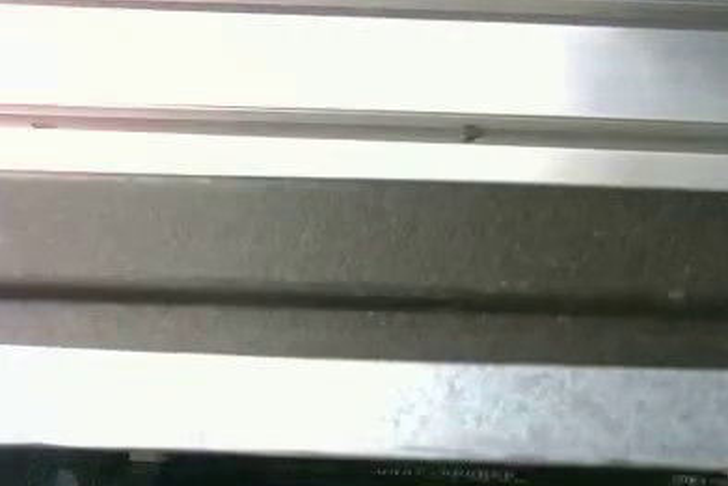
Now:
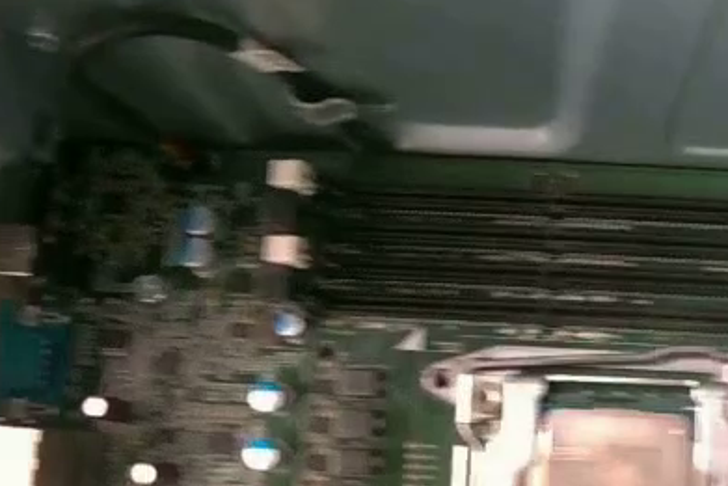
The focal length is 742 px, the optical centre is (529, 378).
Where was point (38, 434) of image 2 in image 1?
out of view
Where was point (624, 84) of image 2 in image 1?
hidden
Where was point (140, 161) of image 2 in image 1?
hidden
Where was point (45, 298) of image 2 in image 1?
out of view
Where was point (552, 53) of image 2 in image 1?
hidden
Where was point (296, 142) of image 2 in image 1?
hidden
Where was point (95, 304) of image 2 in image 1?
out of view
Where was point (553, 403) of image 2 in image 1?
out of view
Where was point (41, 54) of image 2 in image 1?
out of view
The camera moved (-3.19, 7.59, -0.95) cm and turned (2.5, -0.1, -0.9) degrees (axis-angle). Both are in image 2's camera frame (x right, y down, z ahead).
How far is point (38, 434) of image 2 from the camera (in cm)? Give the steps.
In image 1: out of view, so can't triangulate
Depth: about 16.9 cm
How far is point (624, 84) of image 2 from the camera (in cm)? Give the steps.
In image 1: hidden, so can't triangulate
Depth: about 16.8 cm
